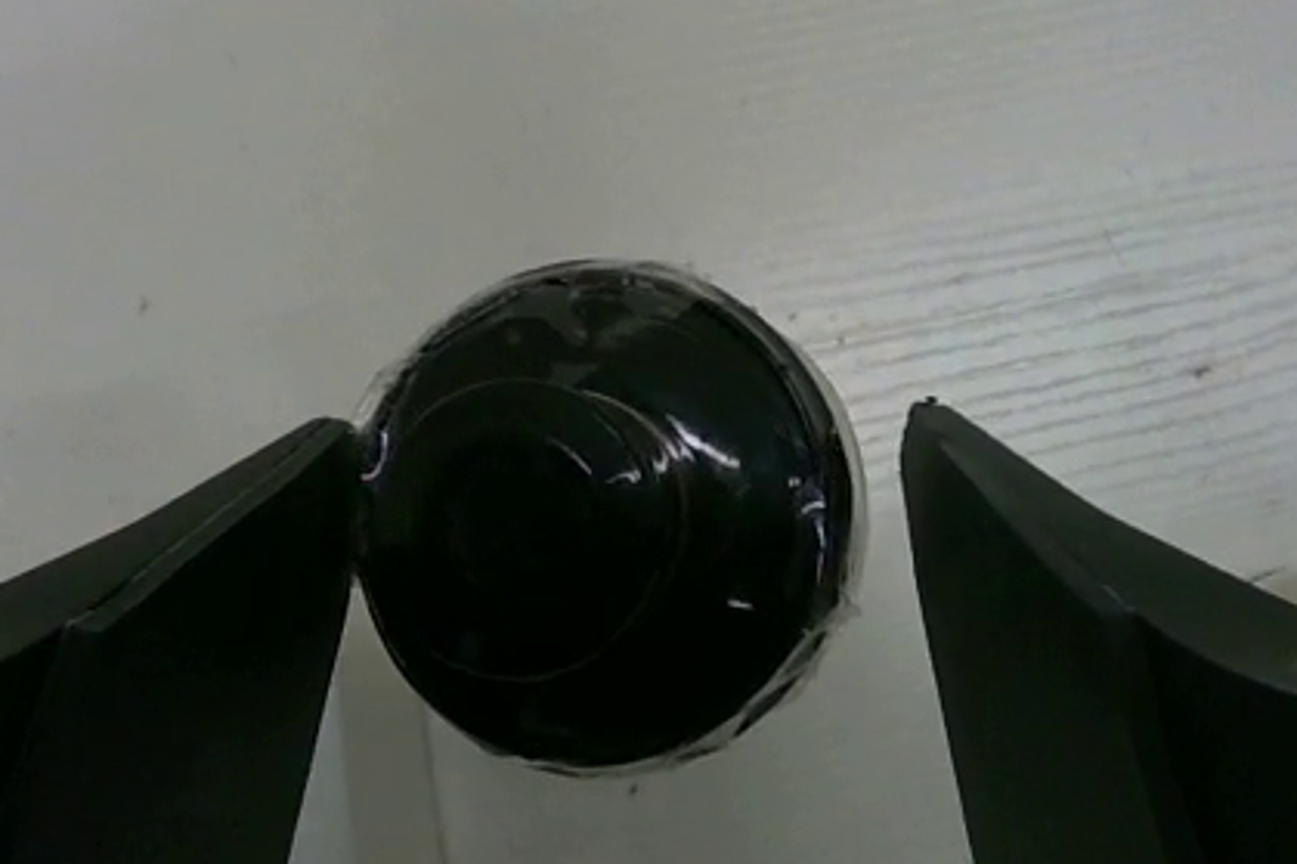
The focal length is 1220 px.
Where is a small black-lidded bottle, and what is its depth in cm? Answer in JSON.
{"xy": [614, 487], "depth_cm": 12.0}
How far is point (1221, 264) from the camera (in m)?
0.240
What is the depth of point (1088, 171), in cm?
24.6
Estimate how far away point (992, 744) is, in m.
0.108
